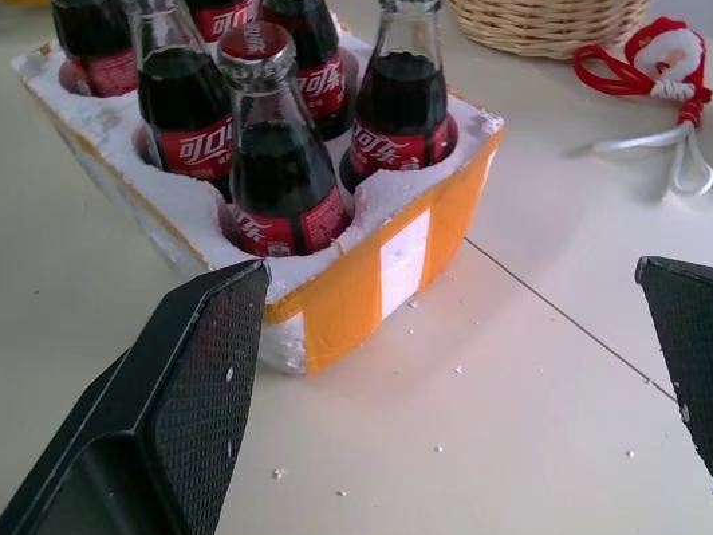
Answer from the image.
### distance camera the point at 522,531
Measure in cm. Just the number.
25.3

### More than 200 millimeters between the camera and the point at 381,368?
Yes

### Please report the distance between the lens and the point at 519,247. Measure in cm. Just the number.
36.2

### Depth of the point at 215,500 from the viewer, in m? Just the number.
0.074

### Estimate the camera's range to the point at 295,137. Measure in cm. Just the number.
20.5

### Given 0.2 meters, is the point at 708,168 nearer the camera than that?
No

